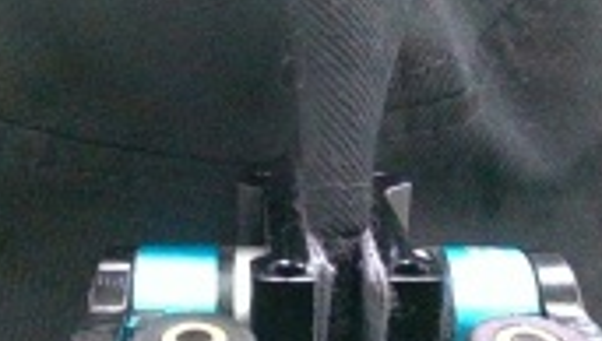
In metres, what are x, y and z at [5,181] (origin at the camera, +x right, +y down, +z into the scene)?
(-0.045, 0.002, 0.113)

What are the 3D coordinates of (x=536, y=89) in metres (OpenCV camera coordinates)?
(0.045, -0.016, 0.152)

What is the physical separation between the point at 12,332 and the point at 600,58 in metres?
0.121

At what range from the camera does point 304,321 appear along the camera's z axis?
3.32 inches

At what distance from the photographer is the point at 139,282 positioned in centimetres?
8.7

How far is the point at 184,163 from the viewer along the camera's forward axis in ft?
0.401

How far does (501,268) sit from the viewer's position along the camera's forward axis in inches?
3.55

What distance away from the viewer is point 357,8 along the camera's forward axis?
0.303ft

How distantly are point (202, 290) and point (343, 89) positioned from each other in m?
0.029

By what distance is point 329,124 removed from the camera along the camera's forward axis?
0.306ft

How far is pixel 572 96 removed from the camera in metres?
0.155

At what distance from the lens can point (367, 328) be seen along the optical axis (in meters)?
0.090

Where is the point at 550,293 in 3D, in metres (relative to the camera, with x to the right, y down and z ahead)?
(0.028, 0.014, 0.088)

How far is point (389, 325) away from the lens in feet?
0.290
